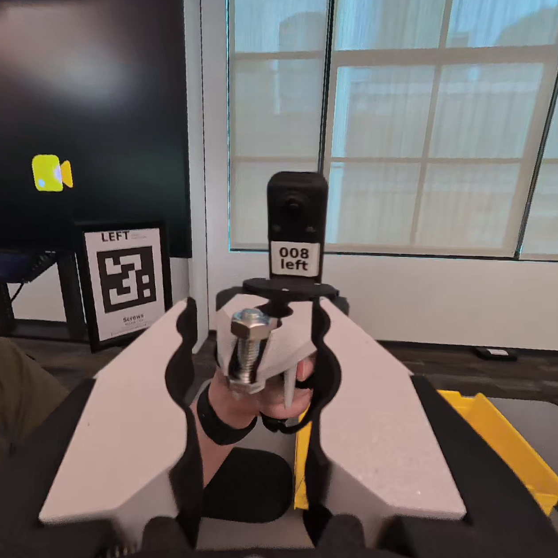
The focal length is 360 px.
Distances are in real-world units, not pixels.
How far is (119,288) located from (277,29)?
261.8 centimetres

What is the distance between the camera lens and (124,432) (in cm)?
7.1

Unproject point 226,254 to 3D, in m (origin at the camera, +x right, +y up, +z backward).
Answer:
(-0.449, 0.169, -2.997)

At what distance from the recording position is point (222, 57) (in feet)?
9.10

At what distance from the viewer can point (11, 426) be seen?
1.095 feet

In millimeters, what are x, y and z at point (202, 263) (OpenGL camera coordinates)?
(-630, 99, -2895)

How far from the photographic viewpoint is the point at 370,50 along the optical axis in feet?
9.14

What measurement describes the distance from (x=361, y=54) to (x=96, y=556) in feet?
10.54

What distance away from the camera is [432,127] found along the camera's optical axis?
111.75 inches

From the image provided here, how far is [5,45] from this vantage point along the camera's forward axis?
1.40m

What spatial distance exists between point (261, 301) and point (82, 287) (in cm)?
71.3

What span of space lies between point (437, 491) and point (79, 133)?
5.602 feet

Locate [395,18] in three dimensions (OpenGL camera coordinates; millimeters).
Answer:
(763, 1705, -2746)

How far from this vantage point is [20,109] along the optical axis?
1.44 m

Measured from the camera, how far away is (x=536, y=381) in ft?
8.26

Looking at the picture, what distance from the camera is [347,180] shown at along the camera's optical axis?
115.54 inches

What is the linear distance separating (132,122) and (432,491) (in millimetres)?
1607

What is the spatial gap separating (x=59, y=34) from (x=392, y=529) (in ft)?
5.92
